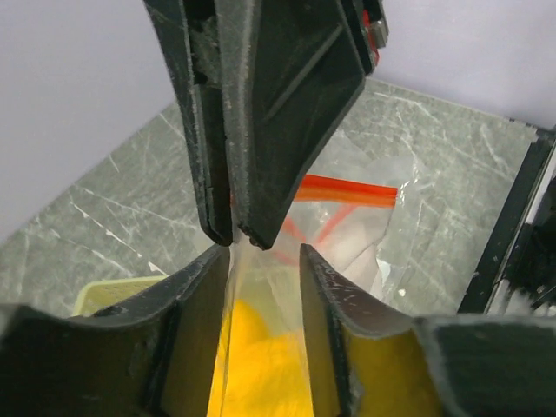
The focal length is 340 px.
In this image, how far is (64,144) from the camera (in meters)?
0.637

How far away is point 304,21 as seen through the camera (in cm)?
11.1

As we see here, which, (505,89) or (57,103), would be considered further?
(505,89)

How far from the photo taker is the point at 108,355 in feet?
0.161

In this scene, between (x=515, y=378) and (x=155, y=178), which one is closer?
(x=515, y=378)

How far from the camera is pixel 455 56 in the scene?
2.190 ft

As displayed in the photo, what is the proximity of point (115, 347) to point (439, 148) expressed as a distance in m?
0.676

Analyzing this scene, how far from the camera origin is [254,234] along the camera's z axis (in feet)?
0.321

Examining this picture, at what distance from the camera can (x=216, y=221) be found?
105 millimetres

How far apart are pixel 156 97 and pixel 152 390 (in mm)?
790

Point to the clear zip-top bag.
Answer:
(347, 230)

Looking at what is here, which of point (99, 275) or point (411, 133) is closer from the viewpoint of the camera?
point (99, 275)

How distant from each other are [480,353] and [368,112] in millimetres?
725

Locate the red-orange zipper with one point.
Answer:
(347,190)

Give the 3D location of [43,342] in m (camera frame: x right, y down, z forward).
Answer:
(-0.027, 0.015, 0.039)

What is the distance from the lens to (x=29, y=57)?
0.528 m

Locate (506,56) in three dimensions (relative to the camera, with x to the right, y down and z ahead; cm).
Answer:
(42.1, -28.2, 61.7)

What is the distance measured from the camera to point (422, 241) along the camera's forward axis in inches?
20.58

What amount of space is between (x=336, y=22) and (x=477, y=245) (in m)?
0.499
